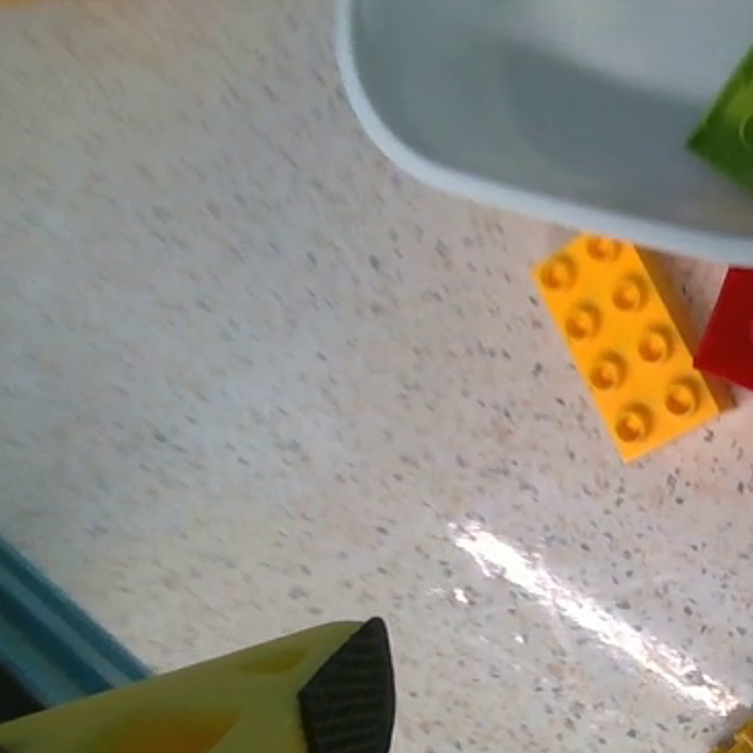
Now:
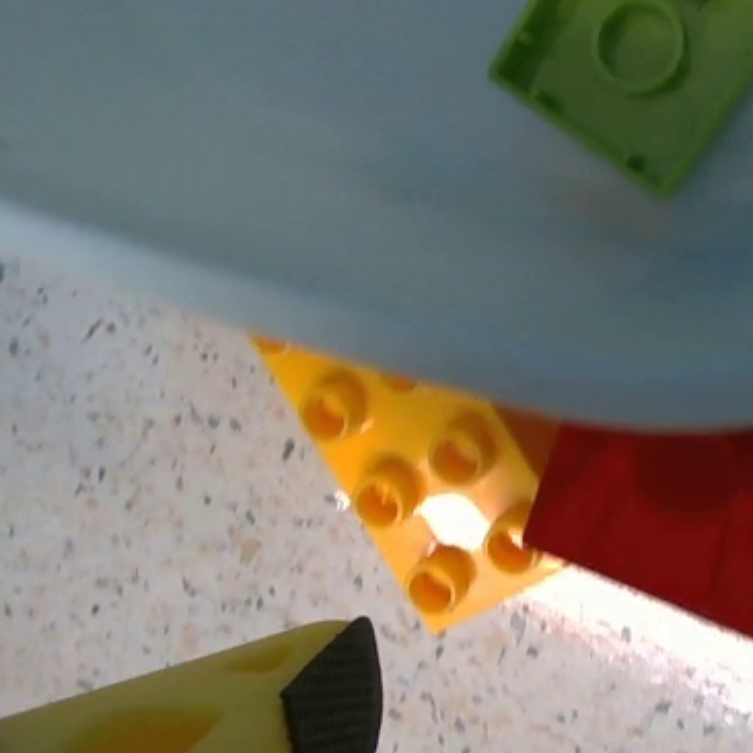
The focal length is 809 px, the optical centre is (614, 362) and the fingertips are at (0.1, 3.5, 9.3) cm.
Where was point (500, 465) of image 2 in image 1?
[675, 356]
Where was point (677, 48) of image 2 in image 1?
out of view
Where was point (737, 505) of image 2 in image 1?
out of view
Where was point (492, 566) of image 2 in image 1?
[667, 412]
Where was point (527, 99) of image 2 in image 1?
[704, 158]
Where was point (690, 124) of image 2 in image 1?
out of view
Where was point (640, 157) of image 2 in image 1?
out of view
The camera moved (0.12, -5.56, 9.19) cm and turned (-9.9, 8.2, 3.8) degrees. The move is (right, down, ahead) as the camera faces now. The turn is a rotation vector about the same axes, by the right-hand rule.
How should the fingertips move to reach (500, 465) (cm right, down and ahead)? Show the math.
Same point in image 1: (675, 356)
Lens distortion: small
Corrected for the turn = (675, 356) rotated by (9.9, -8.2, -3.8) degrees = (554, 214)
Disparity in y = 214 - 465 = -251 px
Pixels from centre = 214 - 362 = -148 px
Depth = (focal length × move down - pixels from centre × move ahead) / disparity = (809 × (-5.56) - (-148) × 9.19) / (-251) = (-4498.04 - (-1360.12)) / (-251) = -3137.92 / (-251) = 12.5 cm
Right of the camera = (x - centre x) × depth / focal length = (500 - 614) × 12.5 / 809 = -1.8 cm
Down from the camera = (y - centre y) × depth / focal length = (465 - 362) × 12.5 / 809 = 1.6 cm
Offset = (right, down, depth) - fingertips = (-1.8, 1.6, 12.5) - (0.1, 3.5, 9.3) = (-1.9, -1.9, 3.2) cm
Between the fingers? no
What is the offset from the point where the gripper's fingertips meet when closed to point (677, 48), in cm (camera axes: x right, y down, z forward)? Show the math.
Same point in image 1: out of view, so can't triangulate
Estimated depth ≈ 11.0 cm
Right of the camera = (x - centre x) × depth / focal length = (677 - 614) × 11.0 / 809 = 0.9 cm
Down from the camera = (y - centre y) × depth / focal length = (48 - 362) × 11.0 / 809 = -4.3 cm
Offset = (right, down, depth) - fingertips = (0.9, -4.3, 11.0) - (0.1, 3.5, 9.3) = (0.8, -7.8, 1.7) cm
Between the fingers? no
